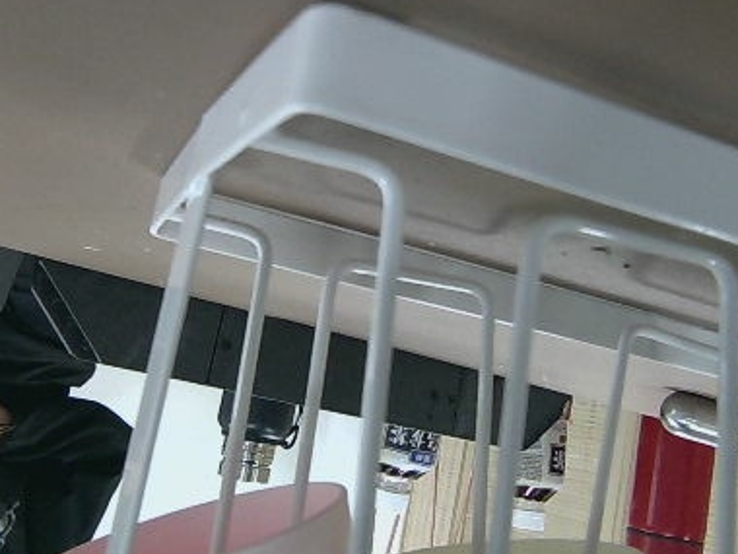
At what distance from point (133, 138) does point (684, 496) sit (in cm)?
69.1

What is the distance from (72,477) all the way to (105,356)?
1.019m

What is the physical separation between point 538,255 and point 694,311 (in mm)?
137

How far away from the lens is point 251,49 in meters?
0.135

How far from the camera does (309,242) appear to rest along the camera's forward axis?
243mm

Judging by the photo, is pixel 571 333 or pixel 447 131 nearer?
pixel 447 131

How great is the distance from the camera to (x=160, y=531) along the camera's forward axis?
0.729 feet

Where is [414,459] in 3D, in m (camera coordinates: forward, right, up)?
(0.717, 0.036, -0.144)

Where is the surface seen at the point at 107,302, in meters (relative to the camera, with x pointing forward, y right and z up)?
(0.485, -0.140, -0.014)

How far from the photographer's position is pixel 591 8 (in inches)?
4.08

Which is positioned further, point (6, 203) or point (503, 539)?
point (6, 203)

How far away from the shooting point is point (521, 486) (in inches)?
32.65

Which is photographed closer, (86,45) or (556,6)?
(556,6)

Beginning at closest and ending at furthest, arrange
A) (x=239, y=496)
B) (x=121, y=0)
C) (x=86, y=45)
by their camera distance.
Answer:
(x=121, y=0), (x=86, y=45), (x=239, y=496)

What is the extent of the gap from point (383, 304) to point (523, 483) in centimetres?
72.6

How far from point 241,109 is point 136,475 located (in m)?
0.067

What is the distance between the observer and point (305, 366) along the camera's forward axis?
556mm

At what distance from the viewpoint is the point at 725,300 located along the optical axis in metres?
0.164

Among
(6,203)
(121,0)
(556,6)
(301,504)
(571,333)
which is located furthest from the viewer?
(6,203)

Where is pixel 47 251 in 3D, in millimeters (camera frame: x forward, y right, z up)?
(432, -154, 12)

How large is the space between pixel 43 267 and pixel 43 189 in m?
0.205

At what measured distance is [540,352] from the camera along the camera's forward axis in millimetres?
451

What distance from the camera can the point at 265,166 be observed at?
198mm
